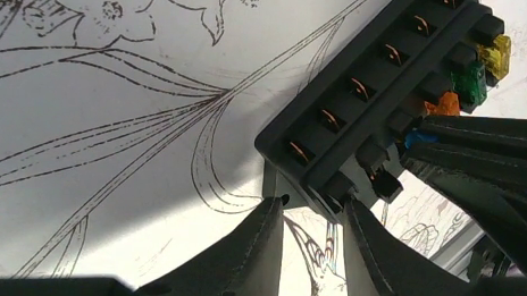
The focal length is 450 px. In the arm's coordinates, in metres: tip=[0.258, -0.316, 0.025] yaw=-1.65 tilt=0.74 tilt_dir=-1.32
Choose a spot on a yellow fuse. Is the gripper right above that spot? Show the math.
Yellow fuse: pixel (495, 56)
Spot straight below the gripper: (270, 183)
Error right in the image ≈ 0.079 m
Error up in the image ≈ 0.036 m
Image right, in the arm's axes = (cos(yaw), sin(yaw)) = (cos(-1.65), sin(-1.65)) = (-0.079, -0.997)
Image up, in the arm's axes = (-sin(yaw), cos(yaw)) = (0.997, -0.079)
Move = error right · image right + error up · image up = 0.079 · (-0.079, -0.997) + 0.036 · (0.997, -0.079) = (0.030, -0.082) m
Target = tip + move = (0.258, -0.316) + (0.030, -0.082) = (0.288, -0.398) m
Length of the move = √(0.030² + (-0.082)²) = 0.087 m
Lined up (within 0.02 m)? 0.087 ≥ 0.02, so no
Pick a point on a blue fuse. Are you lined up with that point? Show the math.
Blue fuse: pixel (415, 135)
Spot straight below the gripper: (270, 183)
Error right in the image ≈ 0.037 m
Error up in the image ≈ 0.021 m
Image right, in the arm's axes = (cos(yaw), sin(yaw)) = (cos(-1.65), sin(-1.65)) = (-0.079, -0.997)
Image up, in the arm's axes = (-sin(yaw), cos(yaw)) = (0.997, -0.079)
Move = error right · image right + error up · image up = 0.037 · (-0.079, -0.997) + 0.021 · (0.997, -0.079) = (0.018, -0.039) m
Target = tip + move = (0.258, -0.316) + (0.018, -0.039) = (0.276, -0.355) m
Length of the move = √(0.018² + (-0.039)²) = 0.043 m
Lined up (within 0.02 m)? 0.043 ≥ 0.02, so no
